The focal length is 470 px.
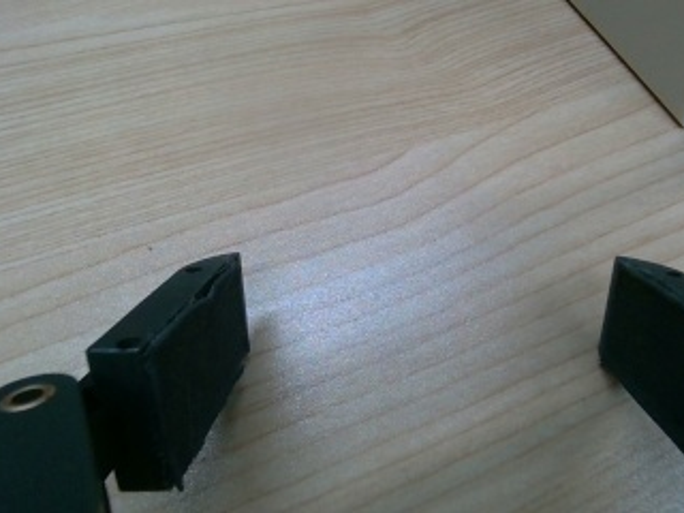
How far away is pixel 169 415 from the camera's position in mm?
67

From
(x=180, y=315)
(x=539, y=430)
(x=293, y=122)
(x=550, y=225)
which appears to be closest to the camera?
(x=180, y=315)

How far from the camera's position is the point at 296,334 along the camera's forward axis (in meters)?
0.106

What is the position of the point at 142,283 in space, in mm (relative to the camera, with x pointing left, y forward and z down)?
(48, 115, 6)

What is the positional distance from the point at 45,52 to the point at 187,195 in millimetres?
80

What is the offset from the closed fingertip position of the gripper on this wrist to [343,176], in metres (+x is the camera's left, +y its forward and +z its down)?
(0.018, 0.014, -0.029)

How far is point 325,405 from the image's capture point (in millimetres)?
98

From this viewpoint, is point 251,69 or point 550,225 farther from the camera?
point 251,69

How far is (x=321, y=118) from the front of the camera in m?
0.137

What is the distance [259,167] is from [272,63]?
0.042 m

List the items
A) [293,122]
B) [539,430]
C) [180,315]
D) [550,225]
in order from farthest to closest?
[293,122]
[550,225]
[539,430]
[180,315]

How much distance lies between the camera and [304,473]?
9.2cm

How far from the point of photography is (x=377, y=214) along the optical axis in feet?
0.393

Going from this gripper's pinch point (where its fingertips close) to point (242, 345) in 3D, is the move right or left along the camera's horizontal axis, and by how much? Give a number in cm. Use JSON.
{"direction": "left", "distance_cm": 3.9}

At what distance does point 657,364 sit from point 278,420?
0.232 feet

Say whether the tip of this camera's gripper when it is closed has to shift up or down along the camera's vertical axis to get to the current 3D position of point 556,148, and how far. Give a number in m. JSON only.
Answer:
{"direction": "up", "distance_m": 0.038}

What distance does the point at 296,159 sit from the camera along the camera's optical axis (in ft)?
0.428

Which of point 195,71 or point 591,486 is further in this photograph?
point 195,71

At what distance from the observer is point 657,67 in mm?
128

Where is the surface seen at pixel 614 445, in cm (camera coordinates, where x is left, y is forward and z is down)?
(-5.6, 9.0, 3.9)

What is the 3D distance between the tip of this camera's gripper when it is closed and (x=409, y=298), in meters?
0.005

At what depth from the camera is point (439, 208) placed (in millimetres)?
120

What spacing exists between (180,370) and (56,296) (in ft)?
0.207

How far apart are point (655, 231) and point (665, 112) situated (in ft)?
0.145

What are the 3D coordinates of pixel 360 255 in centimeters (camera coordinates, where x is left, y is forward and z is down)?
(-0.5, 11.5, 0.0)

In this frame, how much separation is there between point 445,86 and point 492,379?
8.9 centimetres

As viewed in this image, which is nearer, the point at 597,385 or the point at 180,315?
the point at 180,315
